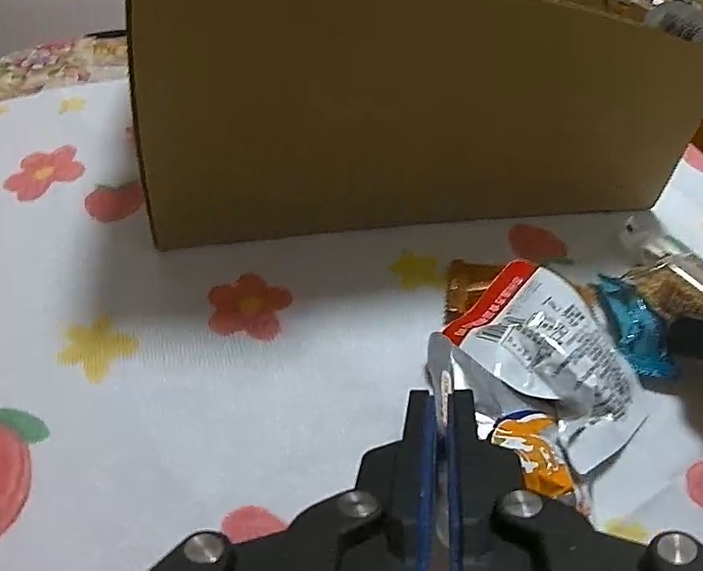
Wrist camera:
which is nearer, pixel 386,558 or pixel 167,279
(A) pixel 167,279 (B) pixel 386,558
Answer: (B)
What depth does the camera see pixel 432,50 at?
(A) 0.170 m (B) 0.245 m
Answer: (A)
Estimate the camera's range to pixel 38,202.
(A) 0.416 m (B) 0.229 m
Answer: (B)
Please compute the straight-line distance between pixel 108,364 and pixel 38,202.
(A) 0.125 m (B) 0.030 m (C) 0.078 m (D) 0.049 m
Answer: (A)
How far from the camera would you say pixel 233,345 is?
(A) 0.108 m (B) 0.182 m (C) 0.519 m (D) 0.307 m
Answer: (B)
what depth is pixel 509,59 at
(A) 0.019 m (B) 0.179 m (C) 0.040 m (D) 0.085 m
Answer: (B)
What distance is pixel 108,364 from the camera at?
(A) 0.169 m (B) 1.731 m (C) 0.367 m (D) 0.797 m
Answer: (A)
